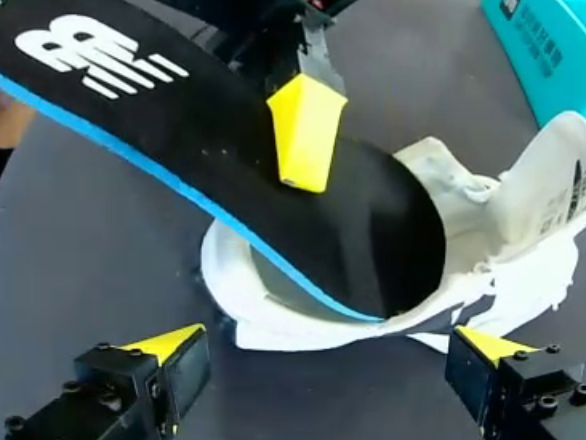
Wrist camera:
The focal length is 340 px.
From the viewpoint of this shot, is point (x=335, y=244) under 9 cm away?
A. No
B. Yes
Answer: A. No
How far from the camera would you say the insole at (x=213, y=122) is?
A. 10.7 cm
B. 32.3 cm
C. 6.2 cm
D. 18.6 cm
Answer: A. 10.7 cm
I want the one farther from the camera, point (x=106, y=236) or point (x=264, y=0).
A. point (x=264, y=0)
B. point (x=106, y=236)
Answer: B. point (x=106, y=236)
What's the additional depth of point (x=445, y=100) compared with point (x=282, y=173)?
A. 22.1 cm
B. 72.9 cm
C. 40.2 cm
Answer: A. 22.1 cm
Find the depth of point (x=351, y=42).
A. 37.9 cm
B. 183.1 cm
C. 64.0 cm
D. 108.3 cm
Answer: A. 37.9 cm
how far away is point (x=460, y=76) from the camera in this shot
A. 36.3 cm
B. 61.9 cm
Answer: A. 36.3 cm
